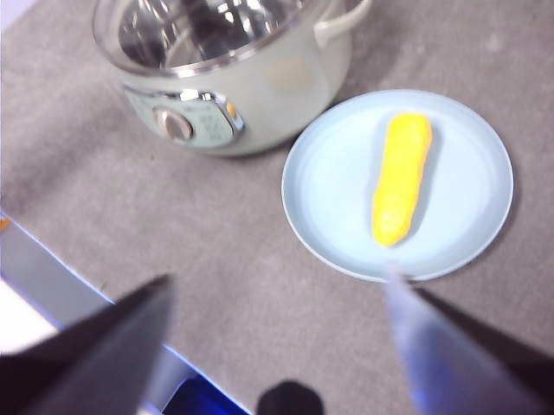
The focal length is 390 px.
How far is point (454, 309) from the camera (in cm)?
8.3
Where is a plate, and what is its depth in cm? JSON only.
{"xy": [329, 181], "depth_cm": 38.9}
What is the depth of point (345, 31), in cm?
33.5
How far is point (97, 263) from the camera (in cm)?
41.4
